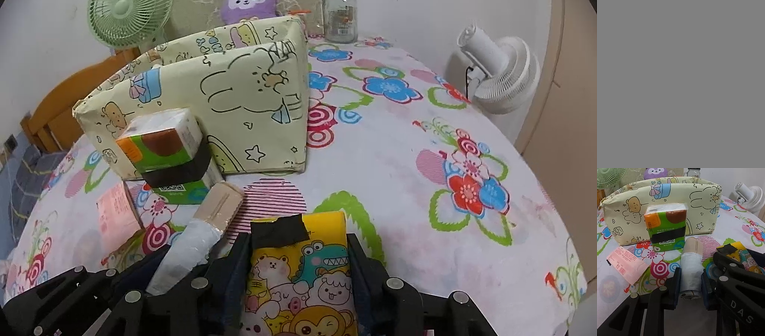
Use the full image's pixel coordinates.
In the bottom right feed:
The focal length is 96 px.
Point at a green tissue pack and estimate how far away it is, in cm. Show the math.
Location: (666, 229)
Edge pixels: (646, 229), (686, 226)
Size in pixels = √((686 - 646)² + (229 - 226)²) = 40 px
Real size ≈ 5.2 cm
Distance = focal length · real size / size in pixels = 96 · 5.2 / 40 = 12.5 cm
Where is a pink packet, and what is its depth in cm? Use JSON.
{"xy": [626, 264], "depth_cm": 11.6}
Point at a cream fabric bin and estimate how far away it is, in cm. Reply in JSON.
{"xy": [675, 193], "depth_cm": 11.4}
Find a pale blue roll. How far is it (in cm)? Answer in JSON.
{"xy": [691, 274], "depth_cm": 10.2}
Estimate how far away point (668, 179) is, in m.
0.209
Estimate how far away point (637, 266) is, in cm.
11.9
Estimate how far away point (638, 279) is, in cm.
10.8
